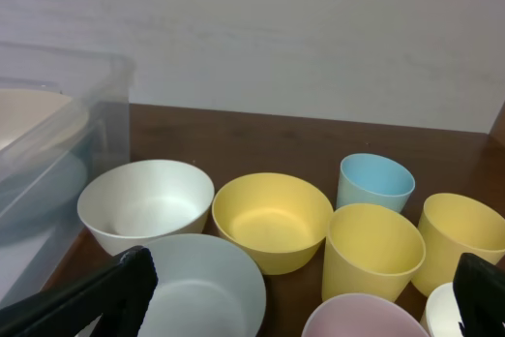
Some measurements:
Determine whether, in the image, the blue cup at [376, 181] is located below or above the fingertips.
above
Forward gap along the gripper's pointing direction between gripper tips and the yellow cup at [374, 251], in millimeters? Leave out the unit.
154
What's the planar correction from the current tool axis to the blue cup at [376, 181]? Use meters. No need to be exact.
0.09 to the right, 0.10 down
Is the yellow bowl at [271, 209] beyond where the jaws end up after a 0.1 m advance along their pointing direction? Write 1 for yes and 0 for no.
1
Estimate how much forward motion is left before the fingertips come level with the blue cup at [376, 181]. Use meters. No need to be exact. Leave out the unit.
0.24
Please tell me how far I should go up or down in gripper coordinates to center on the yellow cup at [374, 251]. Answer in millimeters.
121 down
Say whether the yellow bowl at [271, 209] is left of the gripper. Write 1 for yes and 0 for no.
1
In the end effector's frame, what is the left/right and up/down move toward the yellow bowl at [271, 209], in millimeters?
35 to the left, 132 down
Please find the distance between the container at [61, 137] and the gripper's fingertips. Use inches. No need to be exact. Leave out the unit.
9
